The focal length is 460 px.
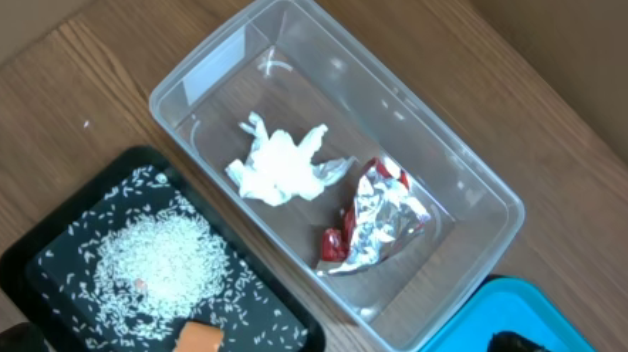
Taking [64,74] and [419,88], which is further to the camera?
[419,88]

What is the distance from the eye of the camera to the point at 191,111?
0.483m

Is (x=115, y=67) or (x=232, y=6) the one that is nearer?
(x=115, y=67)

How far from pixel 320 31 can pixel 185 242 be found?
0.248 m

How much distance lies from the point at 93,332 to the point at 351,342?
0.844ft

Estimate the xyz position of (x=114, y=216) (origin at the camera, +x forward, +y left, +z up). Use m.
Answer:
(0.448, 0.202, -0.041)

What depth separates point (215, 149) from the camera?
1.602 feet

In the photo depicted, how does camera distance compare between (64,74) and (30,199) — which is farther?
(64,74)

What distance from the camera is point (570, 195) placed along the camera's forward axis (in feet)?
1.856

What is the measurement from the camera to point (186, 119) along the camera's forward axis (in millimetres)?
487

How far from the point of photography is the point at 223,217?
0.472 metres

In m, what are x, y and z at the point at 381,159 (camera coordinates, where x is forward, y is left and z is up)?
(0.475, -0.066, 0.016)

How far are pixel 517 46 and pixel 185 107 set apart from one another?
41.3cm

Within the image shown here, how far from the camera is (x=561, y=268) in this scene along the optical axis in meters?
0.543

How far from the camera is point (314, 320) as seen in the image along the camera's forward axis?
1.526 ft

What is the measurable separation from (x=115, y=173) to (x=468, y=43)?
438 millimetres

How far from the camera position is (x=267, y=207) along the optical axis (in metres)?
0.481

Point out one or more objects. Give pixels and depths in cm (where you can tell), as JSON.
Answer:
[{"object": "clear tub", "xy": [195, 71]}, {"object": "black tray", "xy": [44, 263], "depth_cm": 42.5}]
